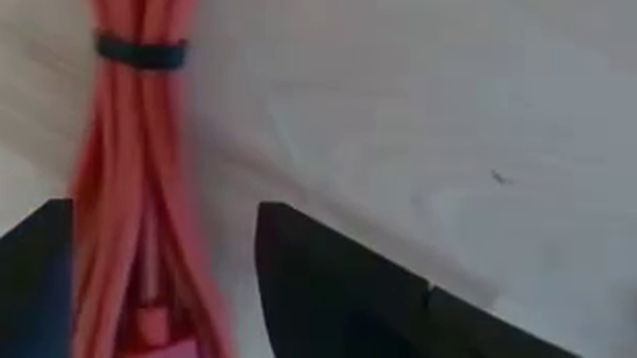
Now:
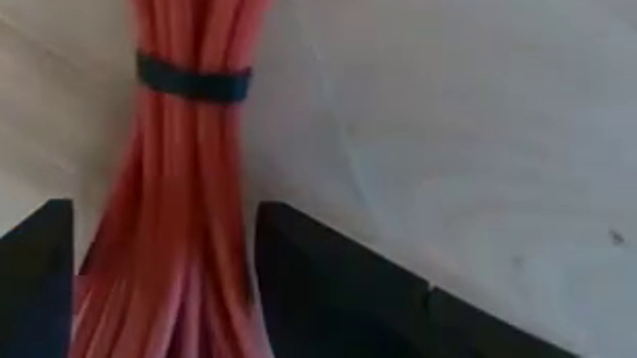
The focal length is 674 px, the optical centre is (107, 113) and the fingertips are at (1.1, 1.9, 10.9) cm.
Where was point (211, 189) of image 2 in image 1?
[159, 145]
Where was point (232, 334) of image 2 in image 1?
[185, 270]
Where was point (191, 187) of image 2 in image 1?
[142, 144]
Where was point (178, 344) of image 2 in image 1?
[138, 275]
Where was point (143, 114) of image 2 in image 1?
[100, 83]
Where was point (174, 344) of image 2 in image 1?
[135, 275]
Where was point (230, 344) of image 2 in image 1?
[184, 278]
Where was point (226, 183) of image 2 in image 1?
[171, 139]
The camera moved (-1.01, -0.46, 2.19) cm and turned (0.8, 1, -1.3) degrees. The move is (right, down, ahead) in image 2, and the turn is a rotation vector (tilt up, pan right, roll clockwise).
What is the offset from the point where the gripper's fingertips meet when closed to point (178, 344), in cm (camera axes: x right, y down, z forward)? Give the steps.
Match in image 1: (138, 275)
Lens distortion: small
Corrected for the turn = (138, 275) rotated by (-0.8, -1, 1.3) degrees = (123, 285)
Parallax in y = 285 - 344 = -59 px
Pixels from centre = 285 - 113 = 172 px
Depth = (focal length * move down - pixels from centre * move ahead) / parallax = (674 * (-0.46) - 172 * 2.19) / (-59) = (-310.04 - 376.68) / (-59) = -686.72 / (-59) = 11.6 cm
Right of the camera = (x - centre x) * depth / focal length = (178 - 107) * 11.6 / 674 = 1.2 cm
Down from the camera = (y - centre y) * depth / focal length = (344 - 113) * 11.6 / 674 = 4.0 cm
Offset = (right, down, depth) - fingertips = (1.2, 4.0, 11.6) - (1.1, 1.9, 10.9) = (0.1, 2.1, 0.7) cm
Would the fingertips close on that exact spot? no
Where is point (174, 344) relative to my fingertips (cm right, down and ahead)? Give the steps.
Match in image 1: (135, 275)
Lens distortion: small
Corrected for the turn = (135, 275) rotated by (-0.8, -1, 1.3) degrees = (120, 285)
Parallax in y = 285 - 344 = -59 px
Pixels from centre = 285 - 113 = 172 px
Depth = (focal length * move down - pixels from centre * move ahead) / parallax = (674 * (-0.46) - 172 * 2.19) / (-59) = (-310.04 - 376.68) / (-59) = -686.72 / (-59) = 11.6 cm
Right of the camera = (x - centre x) * depth / focal length = (174 - 107) * 11.6 / 674 = 1.2 cm
Down from the camera = (y - centre y) * depth / focal length = (344 - 113) * 11.6 / 674 = 4.0 cm
Offset = (right, down, depth) - fingertips = (1.2, 4.0, 11.6) - (1.1, 1.9, 10.9) = (0.1, 2.1, 0.7) cm
Would the fingertips close on that exact spot? no
